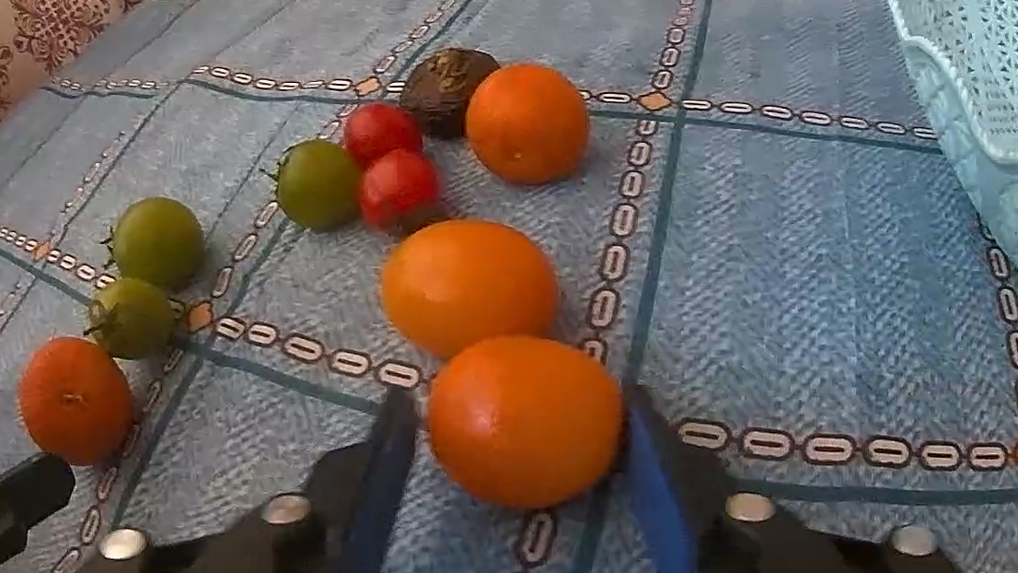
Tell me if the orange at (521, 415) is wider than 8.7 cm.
no
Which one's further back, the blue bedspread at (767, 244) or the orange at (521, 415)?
The more distant is the blue bedspread.
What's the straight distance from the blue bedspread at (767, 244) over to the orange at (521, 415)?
Around 9.4 cm, point to point.
